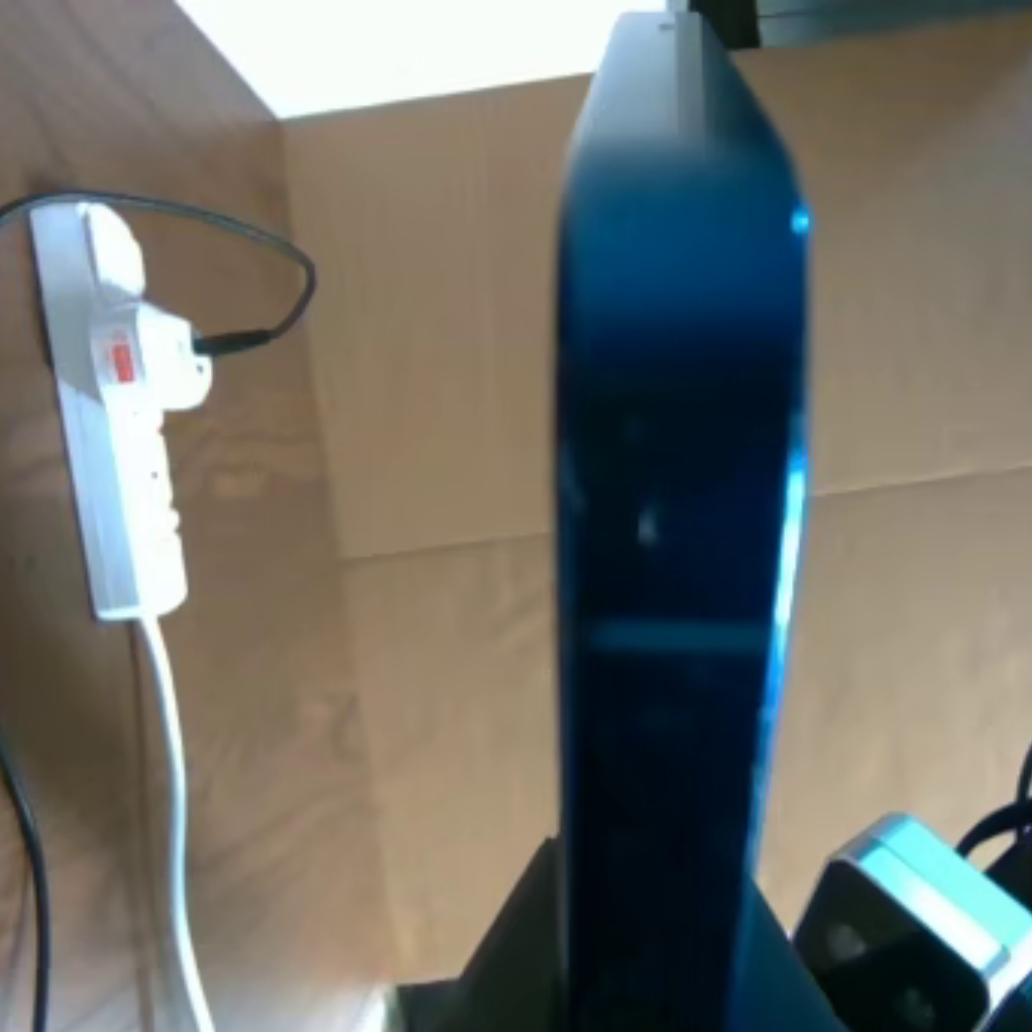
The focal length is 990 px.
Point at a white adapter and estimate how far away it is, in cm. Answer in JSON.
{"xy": [131, 373], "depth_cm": 45.8}
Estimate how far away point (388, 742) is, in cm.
94.9
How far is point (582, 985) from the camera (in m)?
0.061
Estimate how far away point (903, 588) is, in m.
0.914
